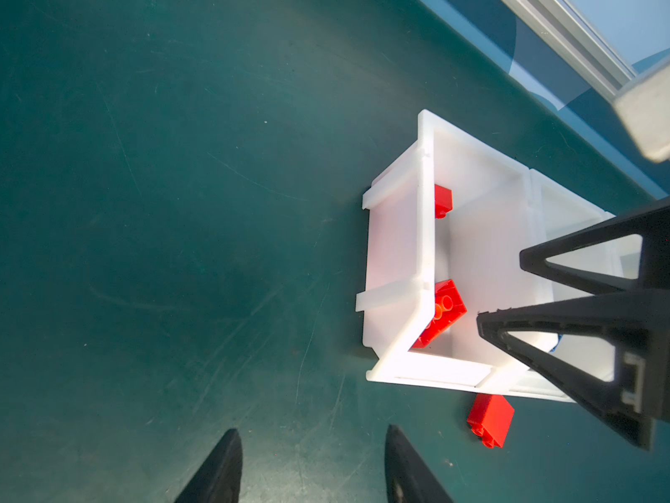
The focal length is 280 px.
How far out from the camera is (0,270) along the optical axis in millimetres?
138

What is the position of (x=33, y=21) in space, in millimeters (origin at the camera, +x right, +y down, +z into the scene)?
(-198, -141, 178)

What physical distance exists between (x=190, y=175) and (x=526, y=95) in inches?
20.42

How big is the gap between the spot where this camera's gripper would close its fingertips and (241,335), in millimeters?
113

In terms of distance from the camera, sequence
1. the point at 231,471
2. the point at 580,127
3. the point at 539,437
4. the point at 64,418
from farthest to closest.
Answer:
the point at 580,127
the point at 539,437
the point at 64,418
the point at 231,471

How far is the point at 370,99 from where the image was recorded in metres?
0.31

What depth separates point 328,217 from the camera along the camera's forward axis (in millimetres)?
247

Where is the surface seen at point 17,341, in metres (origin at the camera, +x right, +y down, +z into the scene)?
(-0.170, 0.044, 0.134)

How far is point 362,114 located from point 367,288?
0.555 feet

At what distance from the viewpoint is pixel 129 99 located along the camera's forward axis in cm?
19.4

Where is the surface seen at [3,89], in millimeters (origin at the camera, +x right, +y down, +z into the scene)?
(-201, -92, 161)

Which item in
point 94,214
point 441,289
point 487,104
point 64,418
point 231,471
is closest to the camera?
point 231,471

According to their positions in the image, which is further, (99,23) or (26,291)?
(99,23)

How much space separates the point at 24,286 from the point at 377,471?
0.843 feet

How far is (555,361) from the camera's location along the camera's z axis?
0.15 meters

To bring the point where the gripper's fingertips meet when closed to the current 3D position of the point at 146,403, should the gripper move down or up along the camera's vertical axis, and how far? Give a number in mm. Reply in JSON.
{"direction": "down", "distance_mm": 27}

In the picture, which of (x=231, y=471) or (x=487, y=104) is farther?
(x=487, y=104)

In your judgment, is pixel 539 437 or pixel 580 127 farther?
pixel 580 127

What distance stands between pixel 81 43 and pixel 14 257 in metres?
0.14

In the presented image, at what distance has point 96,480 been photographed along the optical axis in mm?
133

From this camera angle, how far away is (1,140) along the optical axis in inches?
6.03

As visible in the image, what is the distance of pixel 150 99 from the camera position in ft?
0.66

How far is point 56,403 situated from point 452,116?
0.44 metres

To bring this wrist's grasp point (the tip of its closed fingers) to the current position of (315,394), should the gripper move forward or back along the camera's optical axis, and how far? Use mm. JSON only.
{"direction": "forward", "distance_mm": 111}

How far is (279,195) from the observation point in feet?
0.75

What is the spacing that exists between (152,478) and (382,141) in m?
0.31

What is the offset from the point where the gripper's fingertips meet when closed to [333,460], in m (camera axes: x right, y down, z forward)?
(0.007, 0.084, 0.105)
